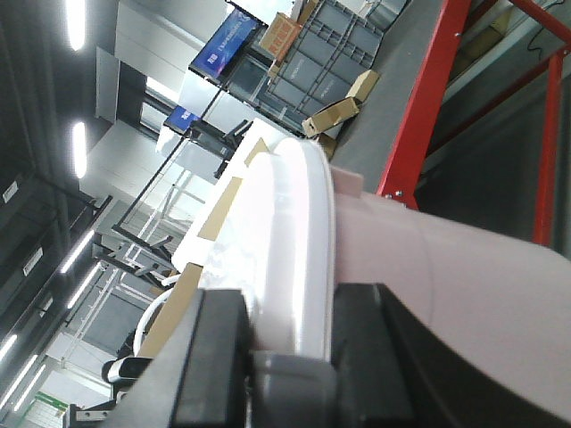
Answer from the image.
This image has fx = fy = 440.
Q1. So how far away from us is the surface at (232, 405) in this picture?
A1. It's 7.1 cm away.

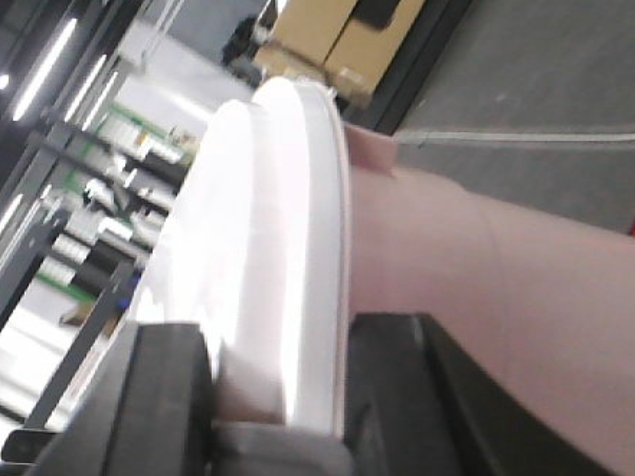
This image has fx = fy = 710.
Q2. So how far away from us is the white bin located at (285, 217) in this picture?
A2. It's 12.9 cm away.

